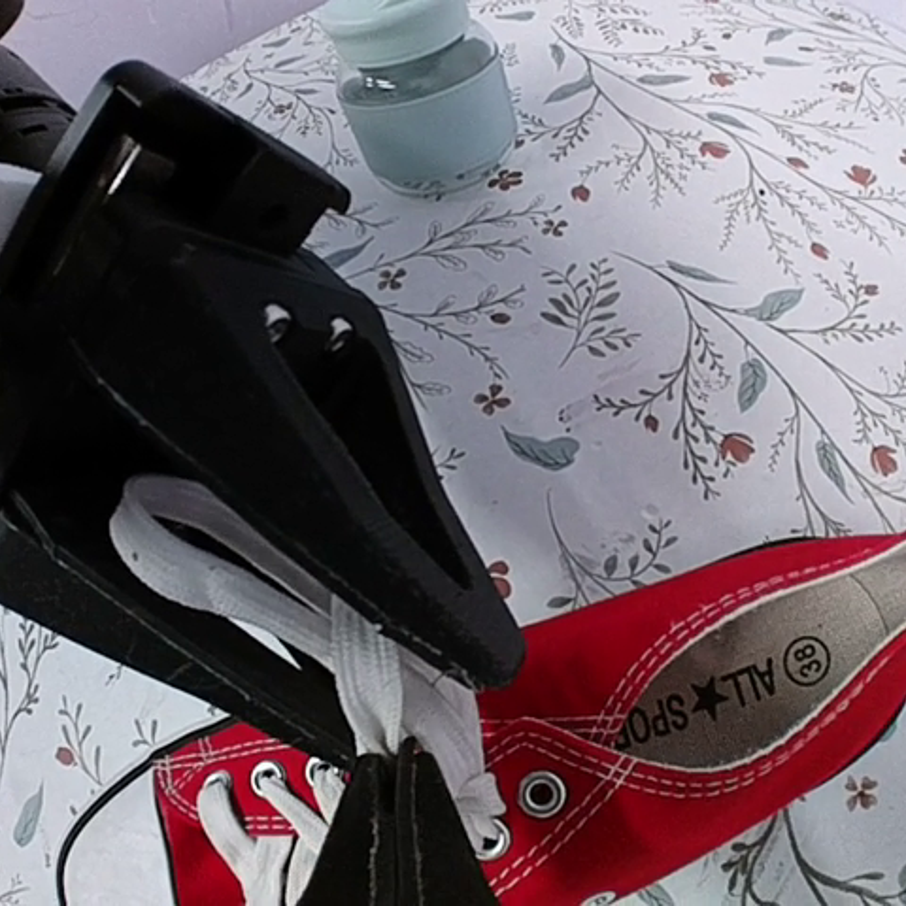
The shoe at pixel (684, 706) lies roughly 8.9cm from the fingertips.
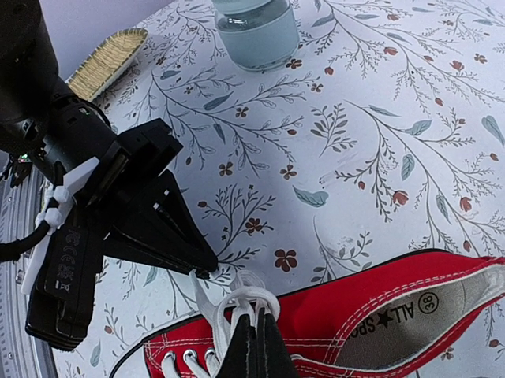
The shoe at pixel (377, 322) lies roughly 8.2cm from the fingertips.
